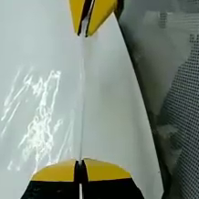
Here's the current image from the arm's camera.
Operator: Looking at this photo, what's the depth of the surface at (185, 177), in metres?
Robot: roughly 0.213 m
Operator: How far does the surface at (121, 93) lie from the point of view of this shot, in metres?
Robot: roughly 0.280 m
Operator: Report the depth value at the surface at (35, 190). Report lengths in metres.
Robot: roughly 0.075 m
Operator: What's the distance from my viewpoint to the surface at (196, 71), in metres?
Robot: roughly 0.227 m
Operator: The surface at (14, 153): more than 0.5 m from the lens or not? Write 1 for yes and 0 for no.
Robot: 0
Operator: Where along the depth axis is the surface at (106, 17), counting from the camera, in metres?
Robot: roughly 0.180 m
